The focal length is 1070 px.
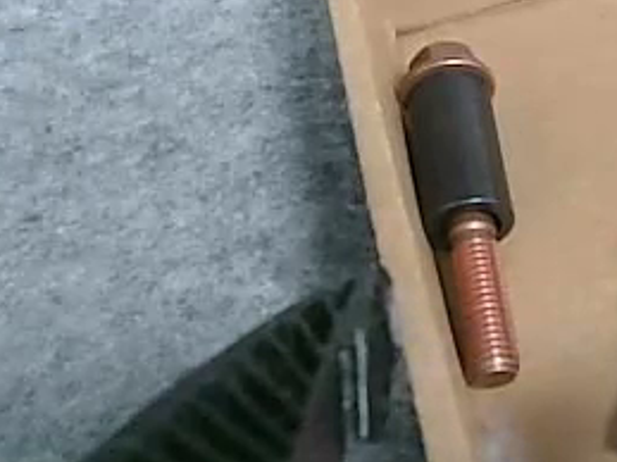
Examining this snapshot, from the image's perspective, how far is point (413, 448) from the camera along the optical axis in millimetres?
197

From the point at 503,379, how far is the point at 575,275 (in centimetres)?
2.7

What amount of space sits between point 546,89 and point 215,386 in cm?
15.0

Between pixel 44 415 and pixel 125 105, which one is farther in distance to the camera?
pixel 125 105

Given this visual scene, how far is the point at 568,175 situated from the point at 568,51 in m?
0.036

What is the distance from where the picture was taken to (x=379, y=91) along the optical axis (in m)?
0.200

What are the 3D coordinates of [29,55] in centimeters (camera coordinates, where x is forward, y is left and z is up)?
(28.3, 7.0, 4.5)

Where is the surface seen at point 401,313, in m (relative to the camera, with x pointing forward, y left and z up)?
(0.167, -0.014, -0.013)

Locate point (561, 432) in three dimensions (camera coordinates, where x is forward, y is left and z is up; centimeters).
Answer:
(19.1, -4.4, -3.6)

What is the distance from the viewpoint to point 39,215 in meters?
0.251

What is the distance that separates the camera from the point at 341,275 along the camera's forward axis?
0.222 m

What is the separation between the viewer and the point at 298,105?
0.252 m

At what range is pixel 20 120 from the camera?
0.886 feet

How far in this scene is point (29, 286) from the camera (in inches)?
9.44

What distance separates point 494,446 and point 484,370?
0.043ft

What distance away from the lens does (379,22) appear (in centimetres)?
24.1

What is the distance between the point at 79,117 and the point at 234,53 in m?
0.039

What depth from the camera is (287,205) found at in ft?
0.772

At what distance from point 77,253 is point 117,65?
0.182 ft
